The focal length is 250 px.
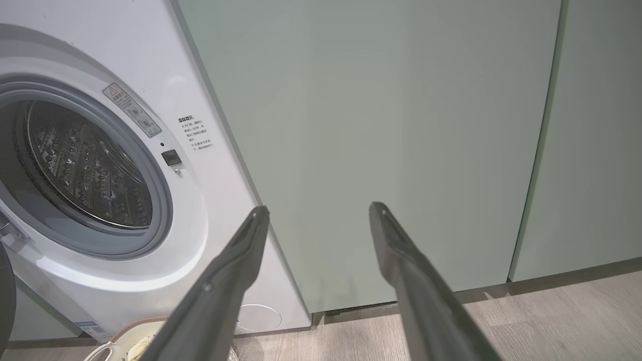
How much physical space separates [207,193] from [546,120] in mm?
484

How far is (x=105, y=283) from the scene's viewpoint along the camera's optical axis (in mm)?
498

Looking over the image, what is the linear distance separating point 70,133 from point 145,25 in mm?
255

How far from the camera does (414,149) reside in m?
0.34

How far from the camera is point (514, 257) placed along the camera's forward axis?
0.45m

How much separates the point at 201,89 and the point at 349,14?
0.19m

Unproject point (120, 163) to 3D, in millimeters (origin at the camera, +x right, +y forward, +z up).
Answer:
(-335, 402, 30)

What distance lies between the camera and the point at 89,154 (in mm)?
403

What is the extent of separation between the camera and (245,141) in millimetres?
328

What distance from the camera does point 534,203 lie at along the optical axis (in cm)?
38.2

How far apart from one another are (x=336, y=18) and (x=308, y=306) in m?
0.50

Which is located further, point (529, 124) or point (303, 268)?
point (303, 268)

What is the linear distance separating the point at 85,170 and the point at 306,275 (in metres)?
0.44

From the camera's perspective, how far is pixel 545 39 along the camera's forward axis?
265mm

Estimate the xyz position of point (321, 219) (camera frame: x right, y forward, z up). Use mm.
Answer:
(2, 395, -63)

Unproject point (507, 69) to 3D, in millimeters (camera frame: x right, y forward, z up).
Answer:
(224, 283, 133)

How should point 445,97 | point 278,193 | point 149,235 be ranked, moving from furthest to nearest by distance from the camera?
point 149,235 → point 278,193 → point 445,97

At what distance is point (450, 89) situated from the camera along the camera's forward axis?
29.6 centimetres

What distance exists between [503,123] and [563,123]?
0.275ft

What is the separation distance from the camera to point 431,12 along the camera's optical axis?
0.835 feet

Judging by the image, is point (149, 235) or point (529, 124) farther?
point (149, 235)

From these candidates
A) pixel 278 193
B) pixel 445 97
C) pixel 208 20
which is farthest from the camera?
pixel 278 193
